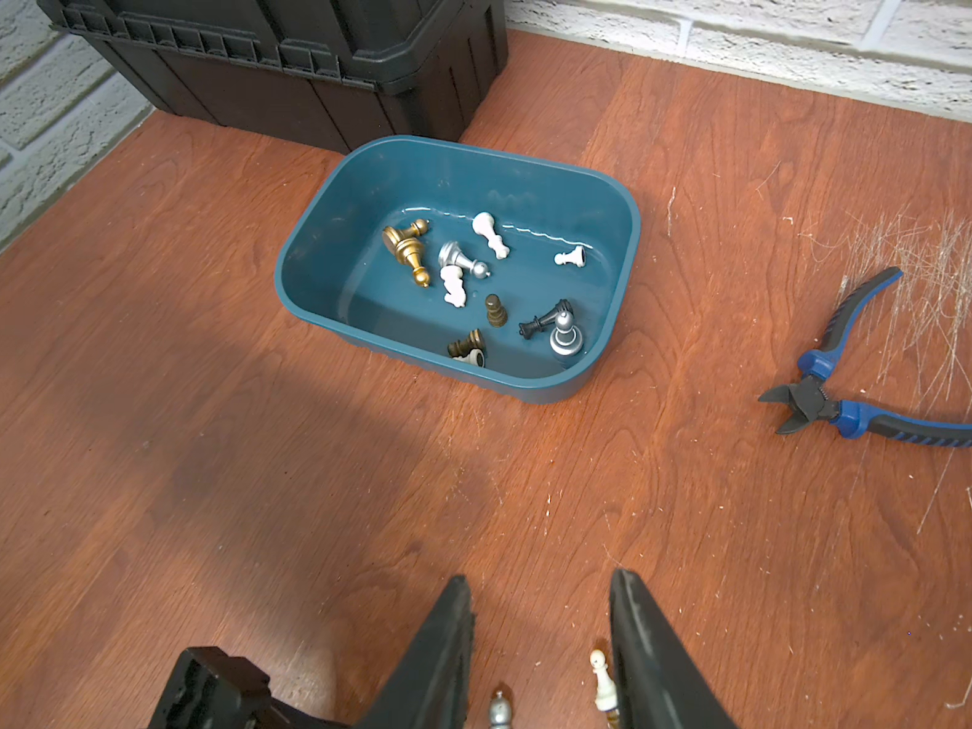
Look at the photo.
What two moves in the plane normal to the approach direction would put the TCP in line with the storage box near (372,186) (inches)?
6.1 inches to the left / 2.2 inches up
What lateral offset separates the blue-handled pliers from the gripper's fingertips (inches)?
6.9 inches to the right
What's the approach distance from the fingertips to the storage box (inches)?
about 12.6 inches
